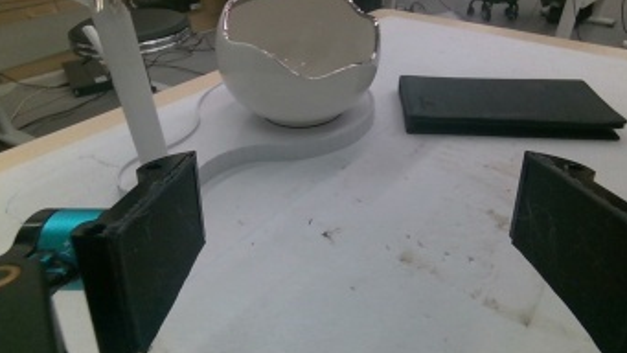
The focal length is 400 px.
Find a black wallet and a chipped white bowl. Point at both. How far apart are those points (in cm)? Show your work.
Black wallet: pixel (453, 105), depth ≈ 36.3 cm
Chipped white bowl: pixel (296, 34), depth ≈ 37.3 cm
Gap across the image ≈ 15.8 cm
Depth gap = 37.3 - 36.3 = 1.0 cm
Straight-line distance = √(gap across the image² + depth gap²) = √(15.8² + 1.0²) = 15.8 cm
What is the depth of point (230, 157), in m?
0.313
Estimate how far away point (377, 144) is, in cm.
34.4
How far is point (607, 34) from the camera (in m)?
2.701
